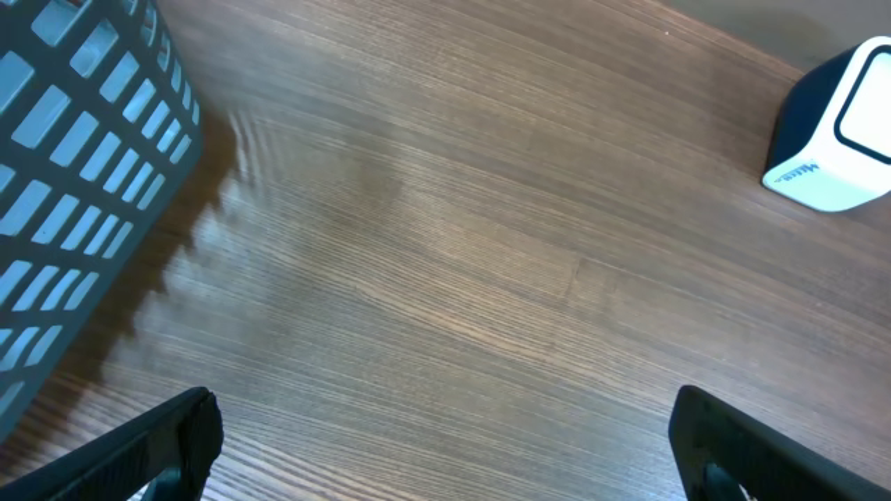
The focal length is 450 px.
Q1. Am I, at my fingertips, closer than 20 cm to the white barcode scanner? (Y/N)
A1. N

